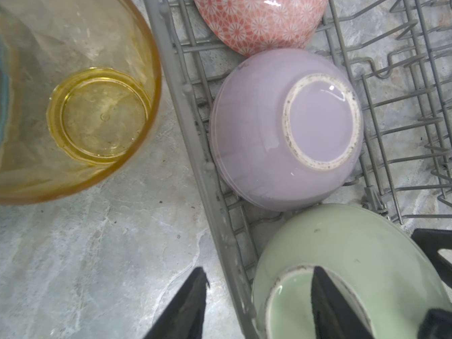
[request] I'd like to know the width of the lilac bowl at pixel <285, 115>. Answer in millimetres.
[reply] About 93 millimetres
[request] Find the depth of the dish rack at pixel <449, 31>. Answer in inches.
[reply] About 11.0 inches
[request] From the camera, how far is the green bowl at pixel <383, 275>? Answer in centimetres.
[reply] About 10.8 centimetres
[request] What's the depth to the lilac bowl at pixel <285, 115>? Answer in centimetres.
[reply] About 12.0 centimetres
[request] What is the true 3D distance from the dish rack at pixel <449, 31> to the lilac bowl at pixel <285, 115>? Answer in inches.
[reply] About 11.8 inches
